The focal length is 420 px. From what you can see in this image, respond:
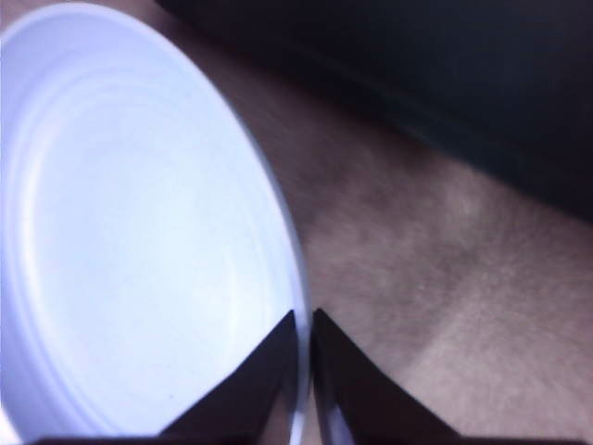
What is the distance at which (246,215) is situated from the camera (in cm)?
13.8

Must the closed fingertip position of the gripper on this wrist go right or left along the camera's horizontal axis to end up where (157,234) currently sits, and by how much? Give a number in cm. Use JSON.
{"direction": "left", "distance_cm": 5.7}

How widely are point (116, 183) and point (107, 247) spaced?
0.030 metres

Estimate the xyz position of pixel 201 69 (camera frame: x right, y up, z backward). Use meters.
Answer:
(-0.045, 0.067, -0.186)

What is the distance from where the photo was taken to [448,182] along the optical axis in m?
0.151

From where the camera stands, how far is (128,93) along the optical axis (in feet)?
0.484

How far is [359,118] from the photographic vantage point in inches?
6.35

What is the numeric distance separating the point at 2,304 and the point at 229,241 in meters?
0.134

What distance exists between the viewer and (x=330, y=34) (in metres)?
0.156

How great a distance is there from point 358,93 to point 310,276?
7.6cm

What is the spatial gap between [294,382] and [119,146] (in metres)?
0.112

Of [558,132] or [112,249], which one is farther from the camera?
[112,249]

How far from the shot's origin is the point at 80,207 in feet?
0.590

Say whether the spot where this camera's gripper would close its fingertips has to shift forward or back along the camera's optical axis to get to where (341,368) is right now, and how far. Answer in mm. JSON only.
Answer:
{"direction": "back", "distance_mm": 39}

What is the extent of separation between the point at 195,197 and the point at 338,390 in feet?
0.302

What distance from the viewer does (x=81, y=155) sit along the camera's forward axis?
17.1 centimetres

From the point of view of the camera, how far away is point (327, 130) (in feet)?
0.548

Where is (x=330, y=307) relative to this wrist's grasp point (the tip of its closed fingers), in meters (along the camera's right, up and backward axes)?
(0.010, -0.007, -0.052)

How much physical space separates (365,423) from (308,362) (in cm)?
4.1

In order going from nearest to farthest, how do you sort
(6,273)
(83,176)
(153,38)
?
(153,38)
(83,176)
(6,273)

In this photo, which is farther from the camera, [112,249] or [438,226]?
[112,249]

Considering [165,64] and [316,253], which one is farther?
[316,253]

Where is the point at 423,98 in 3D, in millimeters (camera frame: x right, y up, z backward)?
(42, 43, -147)

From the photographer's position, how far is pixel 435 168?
15.2 cm

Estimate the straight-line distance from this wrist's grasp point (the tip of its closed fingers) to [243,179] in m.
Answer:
0.049

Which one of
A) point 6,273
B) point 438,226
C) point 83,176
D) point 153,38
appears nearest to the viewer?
point 153,38

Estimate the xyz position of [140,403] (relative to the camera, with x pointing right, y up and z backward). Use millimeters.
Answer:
(-69, -77, -176)
